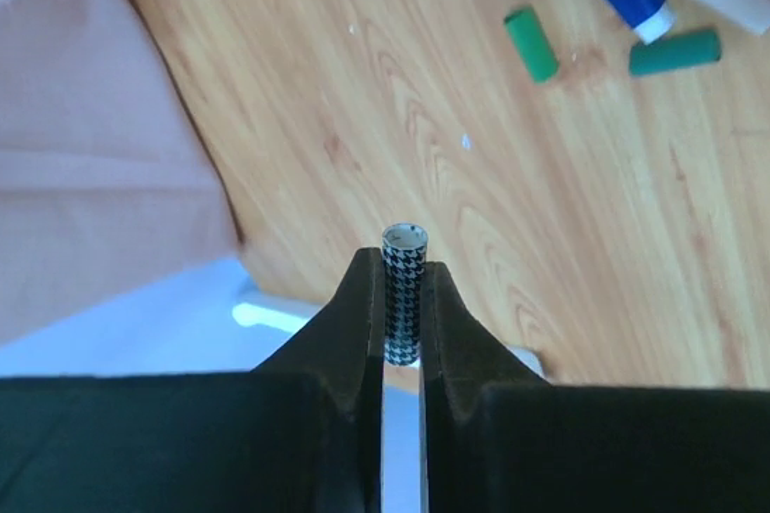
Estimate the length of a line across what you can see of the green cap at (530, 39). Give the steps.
Real size ≈ 3.2 cm
Opposite edges: (516, 10), (550, 78)
Size in pixels = √((550 - 516)² + (78 - 10)²) = 76 px
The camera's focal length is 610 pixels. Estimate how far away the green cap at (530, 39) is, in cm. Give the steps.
Depth = focal length × real size / size in pixels = 610 × 3.2 / 76 = 25.7 cm
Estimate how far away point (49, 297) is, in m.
0.448
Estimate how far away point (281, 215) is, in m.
0.497
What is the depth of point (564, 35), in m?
0.248
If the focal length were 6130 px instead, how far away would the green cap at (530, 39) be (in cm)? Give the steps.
Depth = focal length × real size / size in pixels = 6130 × 3.2 / 76 = 258.1 cm
